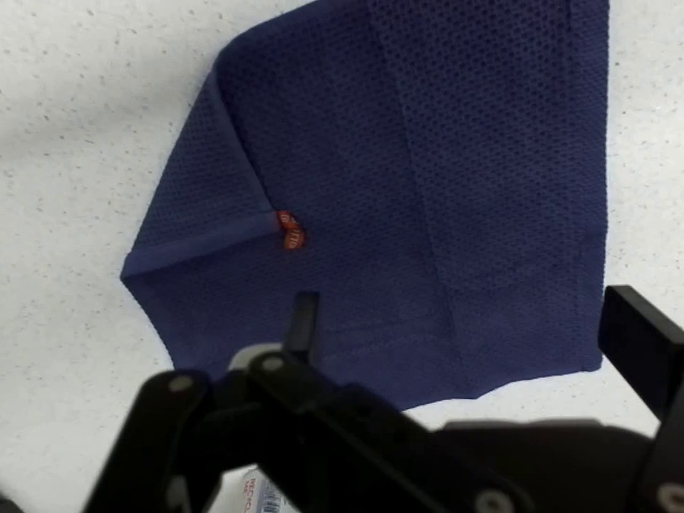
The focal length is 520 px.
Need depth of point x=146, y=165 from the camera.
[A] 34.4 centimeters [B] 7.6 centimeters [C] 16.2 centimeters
A

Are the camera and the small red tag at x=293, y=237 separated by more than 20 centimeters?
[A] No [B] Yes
B

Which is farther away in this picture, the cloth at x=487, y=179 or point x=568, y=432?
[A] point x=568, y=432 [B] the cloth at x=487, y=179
B

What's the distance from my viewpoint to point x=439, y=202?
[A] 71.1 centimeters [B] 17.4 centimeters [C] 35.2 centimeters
C

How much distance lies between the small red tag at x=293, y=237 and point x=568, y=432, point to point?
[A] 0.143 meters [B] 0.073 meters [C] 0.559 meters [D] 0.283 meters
D

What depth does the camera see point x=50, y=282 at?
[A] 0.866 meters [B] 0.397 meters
B

